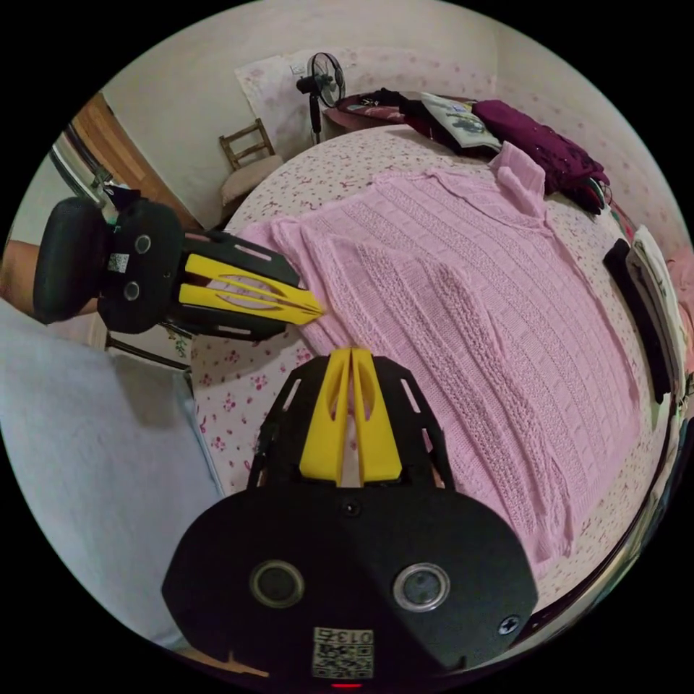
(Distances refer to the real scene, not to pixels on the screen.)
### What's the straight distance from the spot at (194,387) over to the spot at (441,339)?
0.310 metres

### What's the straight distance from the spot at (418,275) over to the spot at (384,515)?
0.206 metres

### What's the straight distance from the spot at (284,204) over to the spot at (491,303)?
0.381 metres

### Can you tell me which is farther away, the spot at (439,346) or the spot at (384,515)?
The spot at (439,346)

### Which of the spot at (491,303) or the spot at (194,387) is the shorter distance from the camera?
The spot at (491,303)

